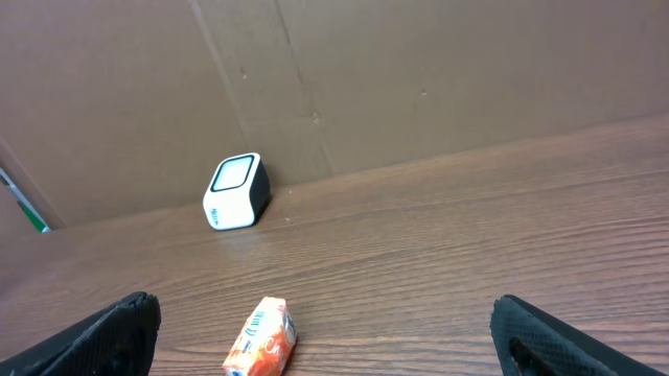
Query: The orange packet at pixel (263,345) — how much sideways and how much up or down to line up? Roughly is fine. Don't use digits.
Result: Six centimetres left, sixteen centimetres down
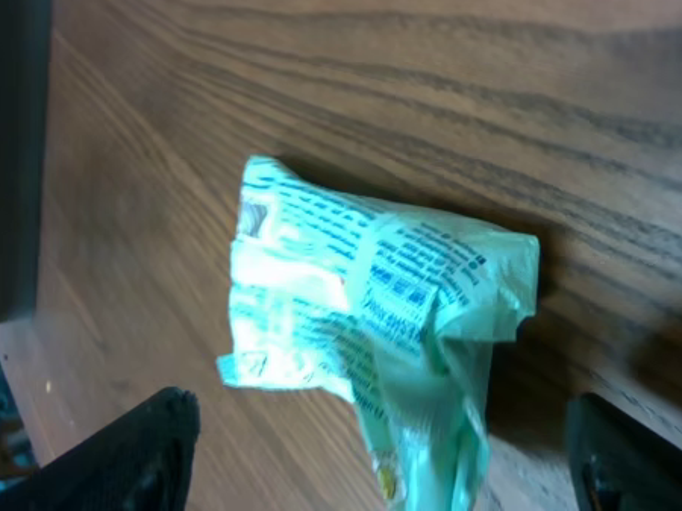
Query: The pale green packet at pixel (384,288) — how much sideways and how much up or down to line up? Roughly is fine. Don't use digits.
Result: Zero centimetres left, two centimetres up
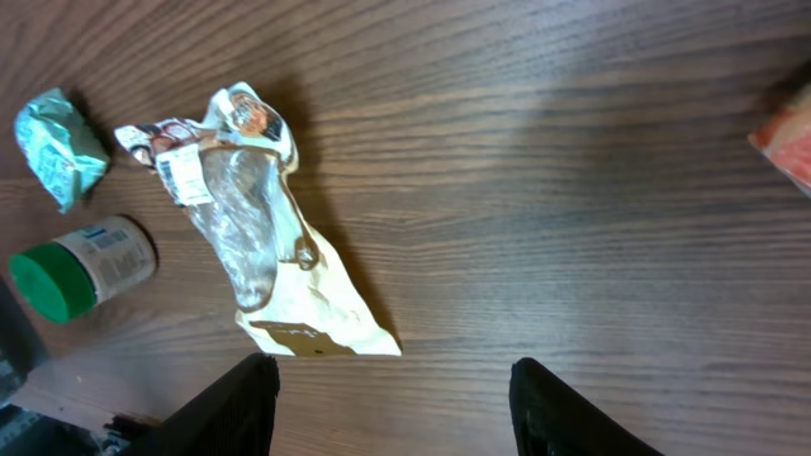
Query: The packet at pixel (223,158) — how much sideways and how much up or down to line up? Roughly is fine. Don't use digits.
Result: Twelve centimetres left, zero centimetres up
